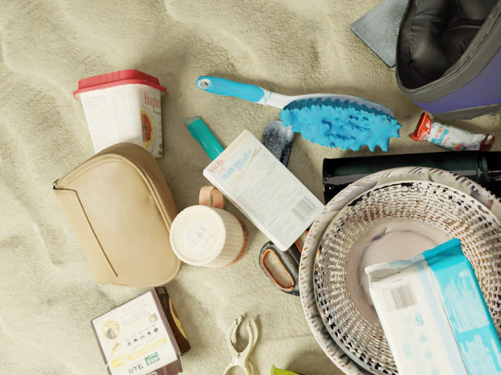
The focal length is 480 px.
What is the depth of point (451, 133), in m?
0.630
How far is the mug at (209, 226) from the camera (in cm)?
66.4
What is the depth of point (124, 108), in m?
0.668
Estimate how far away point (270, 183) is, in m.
0.646
